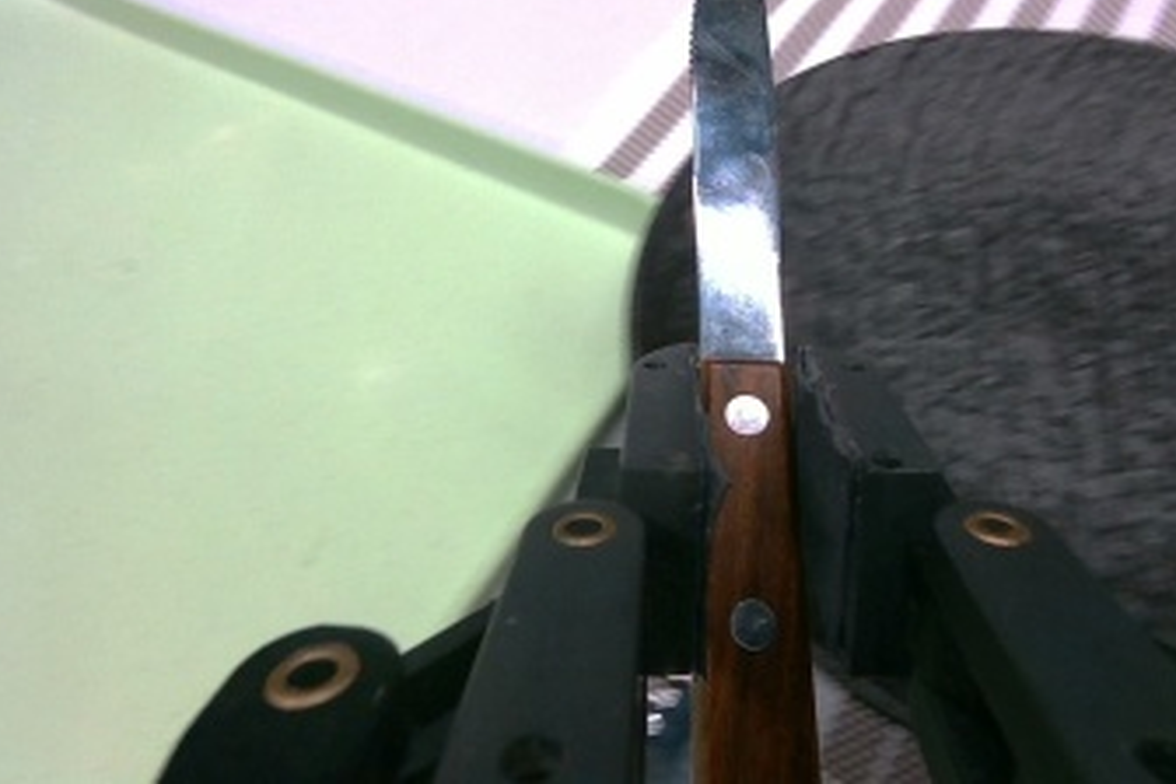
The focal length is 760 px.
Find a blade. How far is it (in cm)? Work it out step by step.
Position in the image: (733, 162)
Opposite edges: (696, 153), (776, 151)
Apparent size = √((776 − 696)² + (153 − 151)²) = 80 px
Real size ≈ 1.2 cm
Depth = focal length × real size ÷ apparent size = 760 × 1.2 ÷ 80 = 11.4 cm
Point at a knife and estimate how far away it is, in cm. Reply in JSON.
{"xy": [754, 740], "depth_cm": 7.9}
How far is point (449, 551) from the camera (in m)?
0.18
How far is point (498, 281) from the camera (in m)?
0.22
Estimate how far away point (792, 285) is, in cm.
19.9
